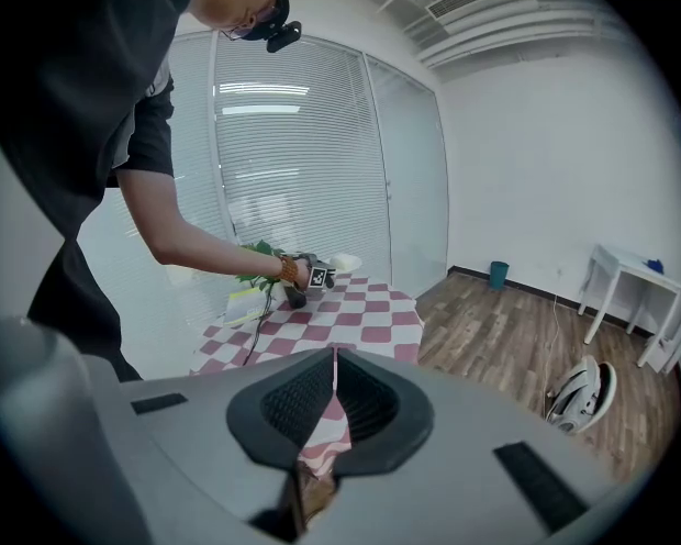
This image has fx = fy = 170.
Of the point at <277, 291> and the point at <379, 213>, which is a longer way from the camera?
The point at <379, 213> sits farther back.
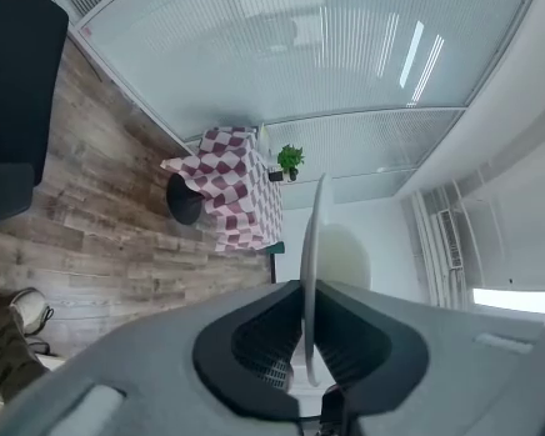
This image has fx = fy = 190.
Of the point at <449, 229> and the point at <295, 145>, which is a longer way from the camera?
The point at <449, 229> sits farther back.
